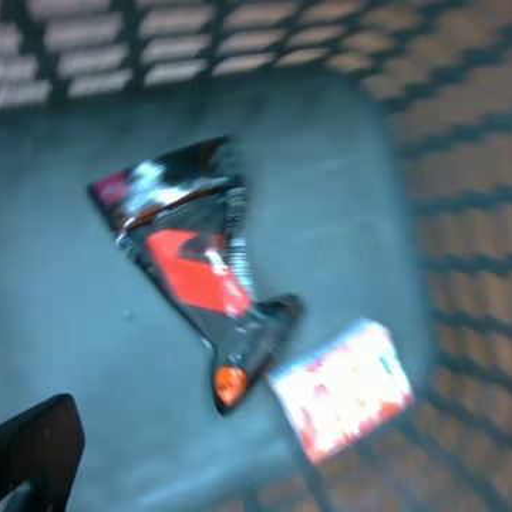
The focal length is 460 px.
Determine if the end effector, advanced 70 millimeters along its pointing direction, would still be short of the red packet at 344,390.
yep
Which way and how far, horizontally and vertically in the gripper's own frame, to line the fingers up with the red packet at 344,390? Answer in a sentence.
To line the gripper up with the red packet at 344,390 in its own frame, it should move 18 millimeters to the right and 114 millimeters down.
